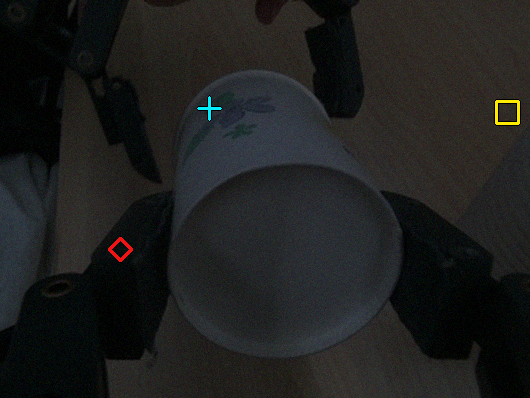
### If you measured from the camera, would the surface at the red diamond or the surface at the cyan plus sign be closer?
surface at the red diamond

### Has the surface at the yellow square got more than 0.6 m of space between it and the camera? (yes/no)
no

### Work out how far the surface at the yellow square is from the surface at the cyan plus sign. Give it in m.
0.229

